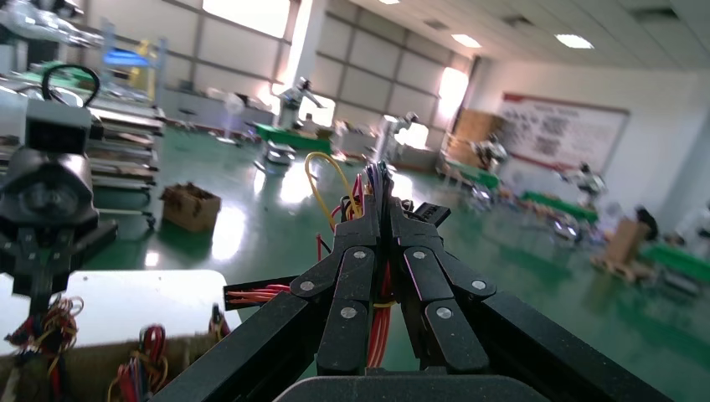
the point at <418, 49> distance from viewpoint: 933.9 centimeters
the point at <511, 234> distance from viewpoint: 672.1 centimeters
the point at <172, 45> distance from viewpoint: 681.1 centimeters
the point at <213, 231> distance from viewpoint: 322.3 centimeters
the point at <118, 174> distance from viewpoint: 266.5 centimeters
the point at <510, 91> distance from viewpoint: 942.1 centimeters
